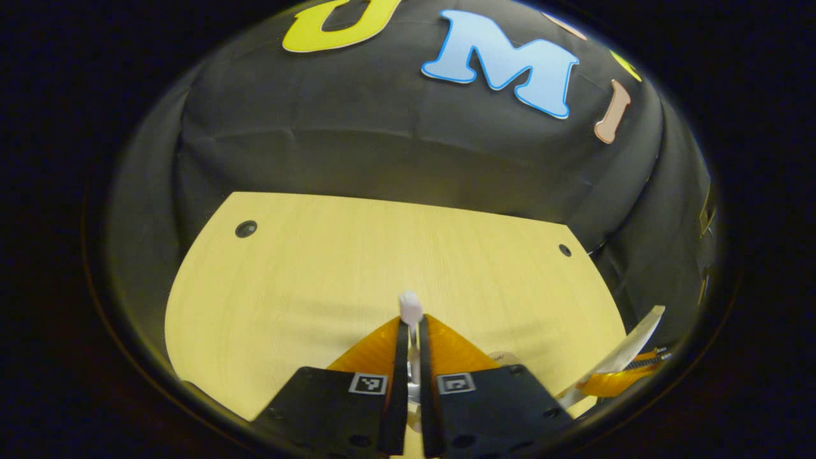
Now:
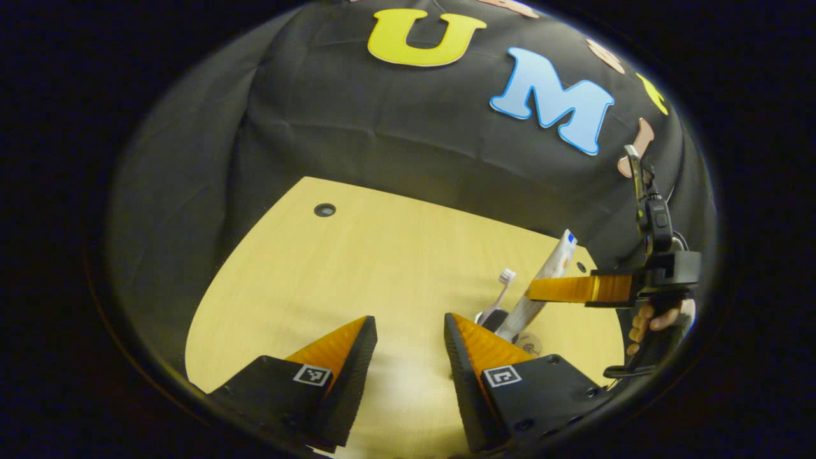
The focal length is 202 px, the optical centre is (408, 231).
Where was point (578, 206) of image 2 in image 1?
[554, 180]
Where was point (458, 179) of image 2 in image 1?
[396, 166]
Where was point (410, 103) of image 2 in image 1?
[325, 88]
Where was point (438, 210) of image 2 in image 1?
[376, 207]
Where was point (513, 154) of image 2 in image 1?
[460, 126]
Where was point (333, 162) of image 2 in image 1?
[259, 170]
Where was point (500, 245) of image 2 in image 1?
[458, 240]
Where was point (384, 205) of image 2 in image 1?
[311, 211]
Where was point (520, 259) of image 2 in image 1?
[484, 250]
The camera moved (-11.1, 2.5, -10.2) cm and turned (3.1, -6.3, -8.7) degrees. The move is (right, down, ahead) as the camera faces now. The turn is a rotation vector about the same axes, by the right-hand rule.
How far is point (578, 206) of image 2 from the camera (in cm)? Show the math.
Same point in image 1: (554, 180)
Lens distortion: too large to triangulate
Depth ~ 59.3 cm
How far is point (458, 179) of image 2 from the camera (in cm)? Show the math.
Same point in image 1: (396, 166)
Lens distortion: too large to triangulate
Depth ~ 63.6 cm
